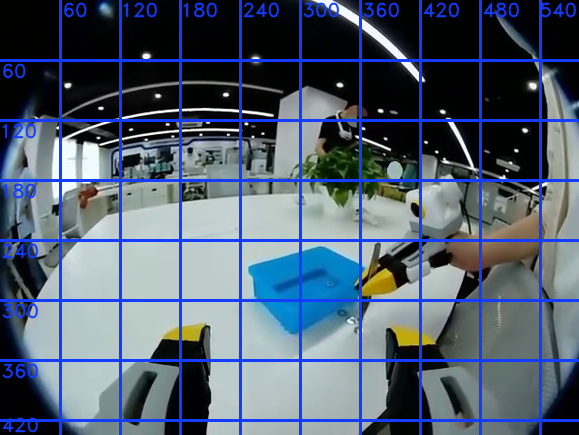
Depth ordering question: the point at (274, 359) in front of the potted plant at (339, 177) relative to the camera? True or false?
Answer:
true
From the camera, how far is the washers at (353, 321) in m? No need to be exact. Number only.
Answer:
0.26
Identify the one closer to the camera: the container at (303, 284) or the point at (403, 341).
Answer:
point at (403, 341)
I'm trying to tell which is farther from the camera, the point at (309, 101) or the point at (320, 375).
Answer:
point at (309, 101)
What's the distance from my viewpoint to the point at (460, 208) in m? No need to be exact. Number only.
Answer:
0.19
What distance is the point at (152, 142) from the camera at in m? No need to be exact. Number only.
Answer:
3.49
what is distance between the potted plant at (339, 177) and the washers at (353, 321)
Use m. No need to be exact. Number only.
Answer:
0.58
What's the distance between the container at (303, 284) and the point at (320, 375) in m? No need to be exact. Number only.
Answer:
0.18
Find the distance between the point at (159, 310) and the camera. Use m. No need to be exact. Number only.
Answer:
0.23
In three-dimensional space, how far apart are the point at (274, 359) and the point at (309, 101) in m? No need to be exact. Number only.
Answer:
3.32
